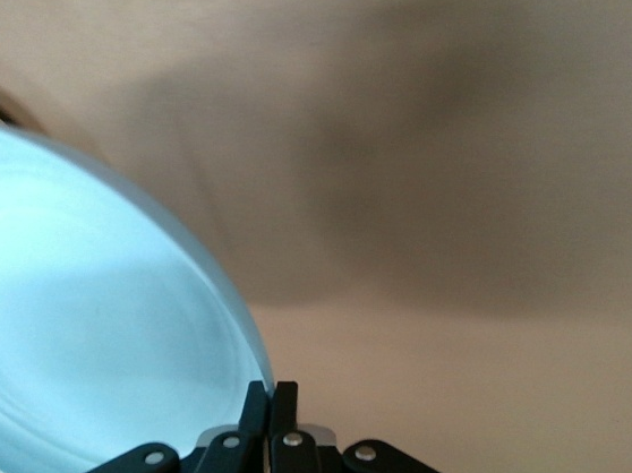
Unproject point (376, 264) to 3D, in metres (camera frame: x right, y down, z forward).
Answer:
(0.045, 0.021, 0.328)

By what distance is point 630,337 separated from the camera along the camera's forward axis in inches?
11.07

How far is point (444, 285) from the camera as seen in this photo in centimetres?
31.4

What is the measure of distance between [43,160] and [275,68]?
179 mm

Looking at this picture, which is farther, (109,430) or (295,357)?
(295,357)

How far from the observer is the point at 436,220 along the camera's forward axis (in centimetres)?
28.9

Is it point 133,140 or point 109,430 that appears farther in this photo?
point 133,140

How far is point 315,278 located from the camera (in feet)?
1.18

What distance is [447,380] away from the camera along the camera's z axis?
363 mm

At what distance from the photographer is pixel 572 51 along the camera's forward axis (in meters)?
0.21

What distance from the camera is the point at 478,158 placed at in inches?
10.17

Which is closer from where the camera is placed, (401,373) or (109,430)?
(109,430)

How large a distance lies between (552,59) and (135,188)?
0.21 metres

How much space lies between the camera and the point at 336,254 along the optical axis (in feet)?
1.10

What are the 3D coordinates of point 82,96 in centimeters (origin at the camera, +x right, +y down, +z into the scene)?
(-19.1, -11.4, 35.2)

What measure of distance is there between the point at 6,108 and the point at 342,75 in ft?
1.08

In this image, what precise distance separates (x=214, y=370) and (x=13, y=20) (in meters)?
0.35

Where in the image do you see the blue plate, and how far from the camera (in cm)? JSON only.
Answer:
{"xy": [74, 309], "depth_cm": 16.1}
